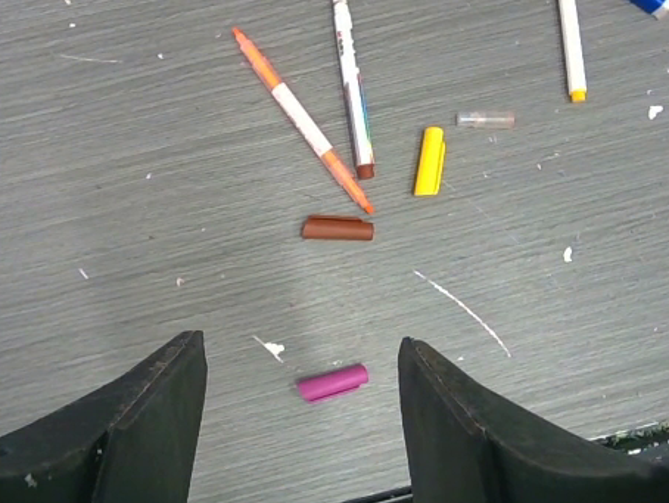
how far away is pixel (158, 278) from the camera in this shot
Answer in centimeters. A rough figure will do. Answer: Approx. 34 cm
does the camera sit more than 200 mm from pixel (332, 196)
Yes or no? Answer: Yes
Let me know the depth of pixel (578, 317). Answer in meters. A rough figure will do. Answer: Approx. 0.36 m
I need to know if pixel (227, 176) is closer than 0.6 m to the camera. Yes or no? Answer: Yes
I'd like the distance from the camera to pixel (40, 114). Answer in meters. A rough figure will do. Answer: Approx. 0.34 m
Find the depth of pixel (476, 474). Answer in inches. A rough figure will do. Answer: Approx. 3 in
